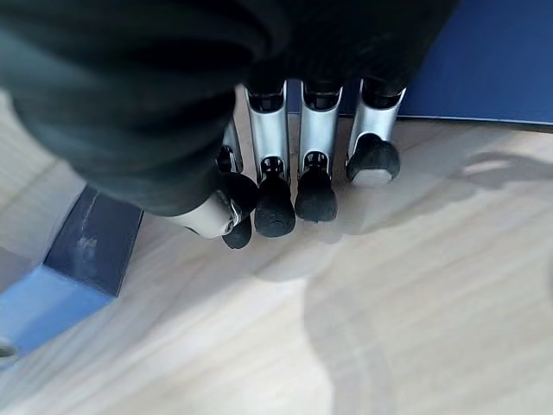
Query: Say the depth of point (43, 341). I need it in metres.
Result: 0.211 metres
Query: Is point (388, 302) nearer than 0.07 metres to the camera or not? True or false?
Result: false
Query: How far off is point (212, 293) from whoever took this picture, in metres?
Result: 0.177 metres
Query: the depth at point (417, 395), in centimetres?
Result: 10.2 centimetres
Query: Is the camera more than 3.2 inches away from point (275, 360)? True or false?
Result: true
